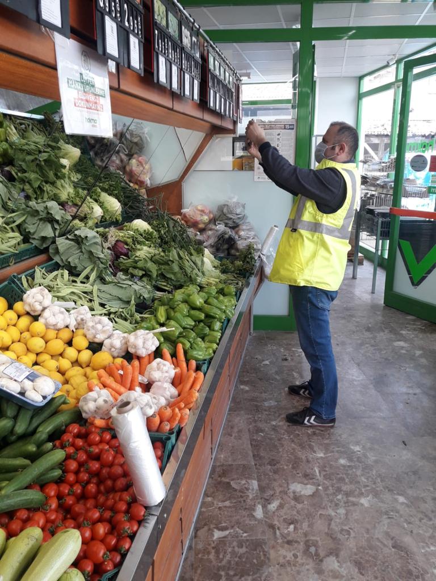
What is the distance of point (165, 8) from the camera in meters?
2.18

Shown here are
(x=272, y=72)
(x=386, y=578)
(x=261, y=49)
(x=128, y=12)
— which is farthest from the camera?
(x=272, y=72)

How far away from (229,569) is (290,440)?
1173 millimetres

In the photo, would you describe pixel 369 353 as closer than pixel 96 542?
No

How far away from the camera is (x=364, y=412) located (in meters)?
3.60

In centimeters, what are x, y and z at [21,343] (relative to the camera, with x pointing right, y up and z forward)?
(-85, -23, 203)

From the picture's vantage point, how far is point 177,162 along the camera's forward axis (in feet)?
15.9

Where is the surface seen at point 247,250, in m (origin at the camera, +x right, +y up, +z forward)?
(0.28, 0.37, 4.36)

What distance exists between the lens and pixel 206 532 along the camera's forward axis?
7.98 ft

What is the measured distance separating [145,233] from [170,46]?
144cm

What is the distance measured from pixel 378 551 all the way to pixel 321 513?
0.34 metres

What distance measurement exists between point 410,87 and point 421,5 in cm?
180

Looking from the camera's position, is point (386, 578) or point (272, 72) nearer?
point (386, 578)

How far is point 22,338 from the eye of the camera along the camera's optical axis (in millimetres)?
2064

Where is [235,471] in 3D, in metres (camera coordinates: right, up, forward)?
(0.11, -1.12, 2.91)

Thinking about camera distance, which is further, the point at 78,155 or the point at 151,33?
the point at 78,155

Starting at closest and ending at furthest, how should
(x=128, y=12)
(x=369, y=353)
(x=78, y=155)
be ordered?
(x=128, y=12), (x=78, y=155), (x=369, y=353)

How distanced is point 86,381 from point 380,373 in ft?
10.0

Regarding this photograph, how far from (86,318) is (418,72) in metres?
5.27

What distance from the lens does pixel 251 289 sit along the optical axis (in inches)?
151

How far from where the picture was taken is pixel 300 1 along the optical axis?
181 inches

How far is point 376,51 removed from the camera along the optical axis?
9.40 metres

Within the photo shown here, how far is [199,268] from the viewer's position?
11.7ft
